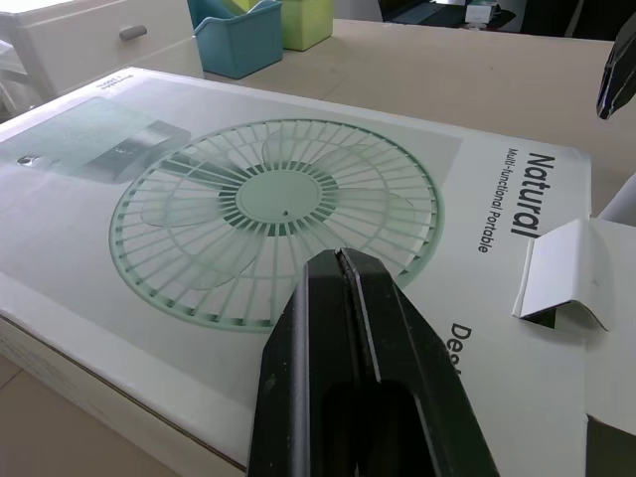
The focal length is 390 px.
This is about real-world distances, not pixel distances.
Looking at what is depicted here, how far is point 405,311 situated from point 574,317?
0.168 feet

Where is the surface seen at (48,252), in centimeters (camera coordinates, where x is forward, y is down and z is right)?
(11.7, 0.5, -8.2)

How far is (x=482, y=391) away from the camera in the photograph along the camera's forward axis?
0.269 ft

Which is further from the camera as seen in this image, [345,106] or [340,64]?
[340,64]

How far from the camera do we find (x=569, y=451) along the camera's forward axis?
0.073m

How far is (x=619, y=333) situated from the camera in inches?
3.60

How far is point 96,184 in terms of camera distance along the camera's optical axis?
14.3cm

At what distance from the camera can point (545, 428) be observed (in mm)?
76

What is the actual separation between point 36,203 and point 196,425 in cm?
10.7

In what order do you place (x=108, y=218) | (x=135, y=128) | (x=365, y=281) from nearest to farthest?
(x=365, y=281) → (x=108, y=218) → (x=135, y=128)

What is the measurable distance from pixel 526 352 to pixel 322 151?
0.332 feet

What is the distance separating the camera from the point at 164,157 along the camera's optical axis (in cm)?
15.5

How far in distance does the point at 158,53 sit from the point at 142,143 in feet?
0.831

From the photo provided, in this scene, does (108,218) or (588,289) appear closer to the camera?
(588,289)

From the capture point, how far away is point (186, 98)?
0.196 m

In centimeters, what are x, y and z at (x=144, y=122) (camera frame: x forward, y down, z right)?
(17.9, -5.3, -8.1)

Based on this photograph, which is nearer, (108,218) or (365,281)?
(365,281)

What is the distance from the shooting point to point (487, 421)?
0.253ft

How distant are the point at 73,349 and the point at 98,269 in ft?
0.086

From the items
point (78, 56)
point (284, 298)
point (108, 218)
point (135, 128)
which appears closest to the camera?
point (284, 298)

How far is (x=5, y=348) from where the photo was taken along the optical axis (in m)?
0.150

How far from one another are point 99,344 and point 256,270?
0.042 metres

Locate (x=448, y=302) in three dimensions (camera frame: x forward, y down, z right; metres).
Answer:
(0.099, 0.016, 0.033)
